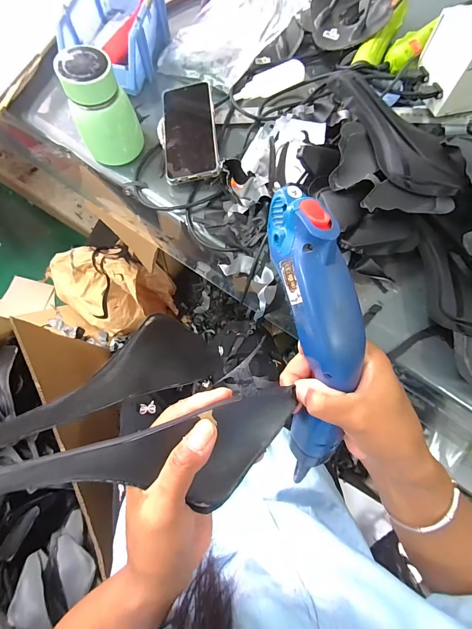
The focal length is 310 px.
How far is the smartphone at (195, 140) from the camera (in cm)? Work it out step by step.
Edge pixels: (183, 86), (195, 180)
Physical size across the view: about 13.7 cm
Size in pixels = sqrt((195 - 183)^2 + (180 - 86)^2) = 95 px
Depth = focal length * physical size / size in pixels = 310 * 13.7 / 95 = 44.7 cm
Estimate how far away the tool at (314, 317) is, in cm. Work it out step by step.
Edge pixels: (294, 185), (324, 463)
Physical size across the view: about 20.0 cm
Size in pixels = sqrt((324 - 294)^2 + (463 - 185)^2) = 280 px
Depth = focal length * physical size / size in pixels = 310 * 20.0 / 280 = 22.1 cm
